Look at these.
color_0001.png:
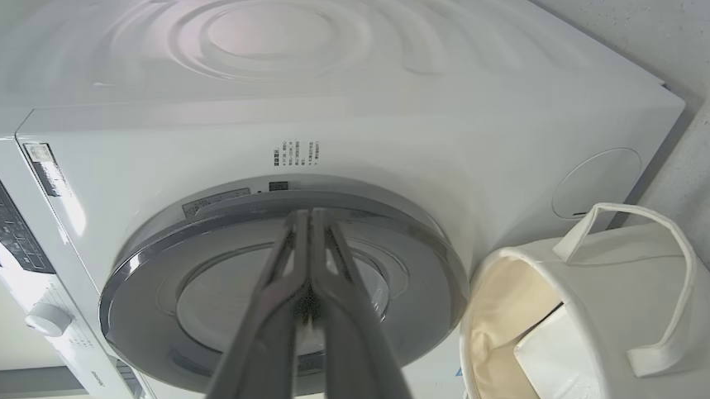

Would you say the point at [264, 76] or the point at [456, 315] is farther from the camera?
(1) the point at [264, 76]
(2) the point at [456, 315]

2

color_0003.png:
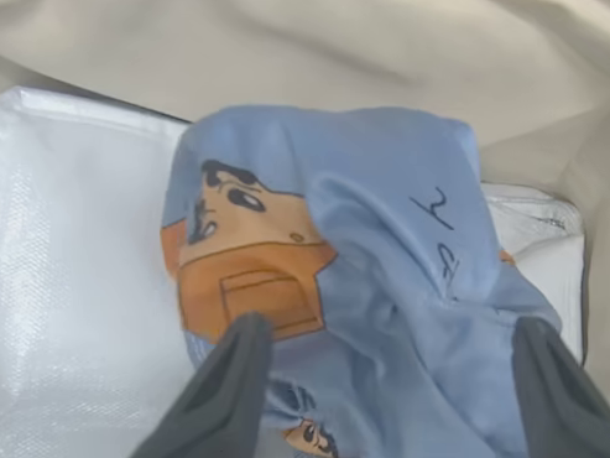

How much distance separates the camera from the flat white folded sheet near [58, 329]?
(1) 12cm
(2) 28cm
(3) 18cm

2

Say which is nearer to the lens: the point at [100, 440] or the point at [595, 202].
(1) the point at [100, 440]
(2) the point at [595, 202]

2

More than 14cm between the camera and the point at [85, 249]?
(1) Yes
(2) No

1

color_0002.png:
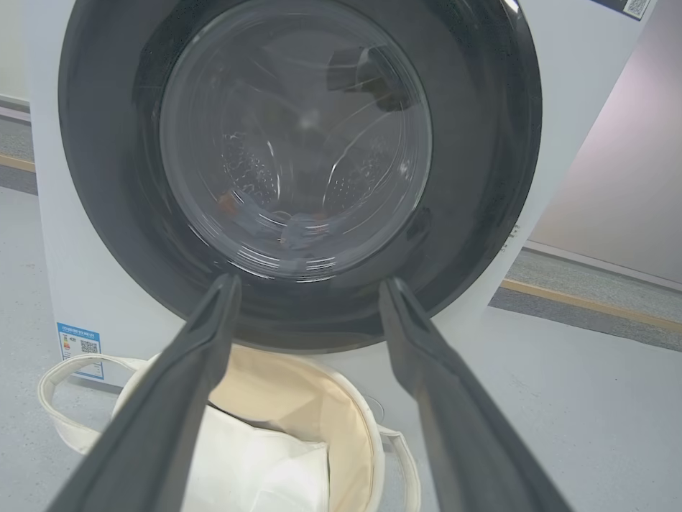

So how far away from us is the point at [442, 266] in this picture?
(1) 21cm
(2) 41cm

2

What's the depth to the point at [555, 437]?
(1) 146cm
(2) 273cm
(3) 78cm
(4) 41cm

3

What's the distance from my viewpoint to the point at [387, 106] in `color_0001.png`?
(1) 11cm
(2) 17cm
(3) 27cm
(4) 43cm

4

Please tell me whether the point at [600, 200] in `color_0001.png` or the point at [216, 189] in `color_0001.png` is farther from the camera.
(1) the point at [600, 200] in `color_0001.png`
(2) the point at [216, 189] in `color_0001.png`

1

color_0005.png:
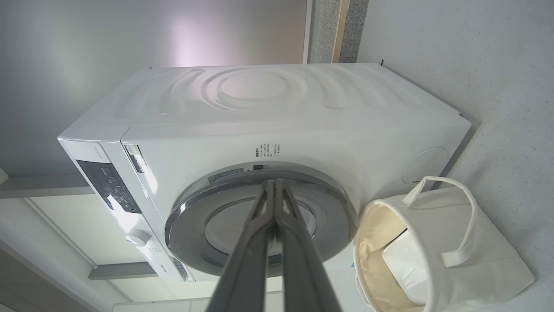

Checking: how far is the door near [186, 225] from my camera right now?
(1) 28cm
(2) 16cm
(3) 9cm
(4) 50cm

4

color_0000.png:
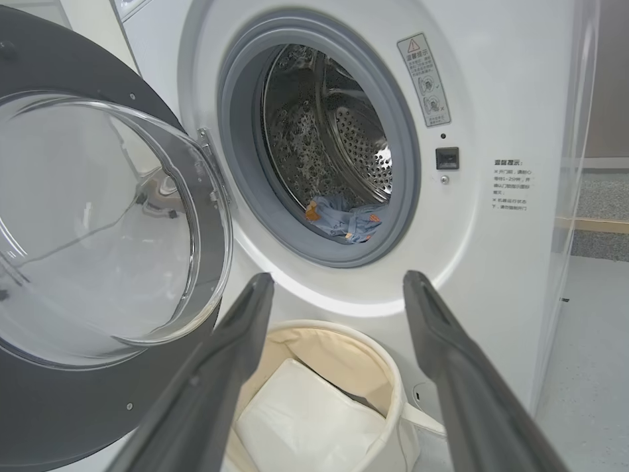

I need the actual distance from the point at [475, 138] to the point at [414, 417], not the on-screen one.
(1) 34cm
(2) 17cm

1

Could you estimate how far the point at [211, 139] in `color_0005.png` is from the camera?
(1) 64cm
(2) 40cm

2

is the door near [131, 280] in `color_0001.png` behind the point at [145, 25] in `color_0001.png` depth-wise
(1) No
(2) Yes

1

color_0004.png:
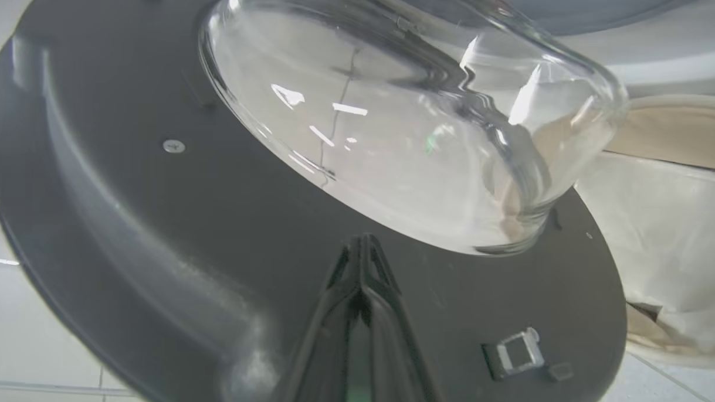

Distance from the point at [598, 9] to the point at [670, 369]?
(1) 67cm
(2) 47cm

2

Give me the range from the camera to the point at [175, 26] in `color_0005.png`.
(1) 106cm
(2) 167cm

1

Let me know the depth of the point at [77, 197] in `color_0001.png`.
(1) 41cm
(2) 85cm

1

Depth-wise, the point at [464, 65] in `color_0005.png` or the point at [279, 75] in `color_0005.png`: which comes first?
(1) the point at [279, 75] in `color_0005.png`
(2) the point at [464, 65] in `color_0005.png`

2

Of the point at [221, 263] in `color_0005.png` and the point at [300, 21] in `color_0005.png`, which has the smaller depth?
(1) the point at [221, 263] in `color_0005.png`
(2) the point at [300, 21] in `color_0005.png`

1

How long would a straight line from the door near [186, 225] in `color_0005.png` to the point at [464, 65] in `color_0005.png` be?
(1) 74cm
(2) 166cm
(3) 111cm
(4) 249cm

1

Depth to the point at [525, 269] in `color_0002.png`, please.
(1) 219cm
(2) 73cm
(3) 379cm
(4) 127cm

4

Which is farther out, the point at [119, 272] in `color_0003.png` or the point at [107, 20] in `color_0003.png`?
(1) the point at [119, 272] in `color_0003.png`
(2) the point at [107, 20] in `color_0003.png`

1

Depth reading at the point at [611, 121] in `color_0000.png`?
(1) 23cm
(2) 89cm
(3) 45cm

2

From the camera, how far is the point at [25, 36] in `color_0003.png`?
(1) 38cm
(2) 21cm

2

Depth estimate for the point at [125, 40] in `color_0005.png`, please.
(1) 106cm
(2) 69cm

1

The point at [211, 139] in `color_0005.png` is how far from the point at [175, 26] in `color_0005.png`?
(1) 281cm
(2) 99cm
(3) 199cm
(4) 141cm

2

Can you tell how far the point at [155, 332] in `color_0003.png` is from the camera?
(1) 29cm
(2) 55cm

1

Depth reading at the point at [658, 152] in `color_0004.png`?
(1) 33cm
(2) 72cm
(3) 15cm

1

